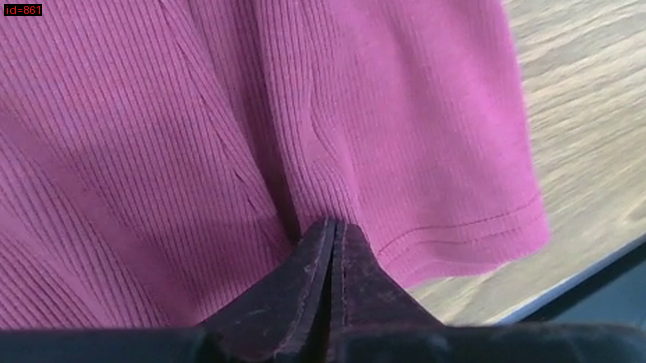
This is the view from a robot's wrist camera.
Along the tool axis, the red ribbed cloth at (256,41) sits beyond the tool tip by 0.029 metres.
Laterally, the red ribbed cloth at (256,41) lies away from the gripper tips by 0.019 metres left.
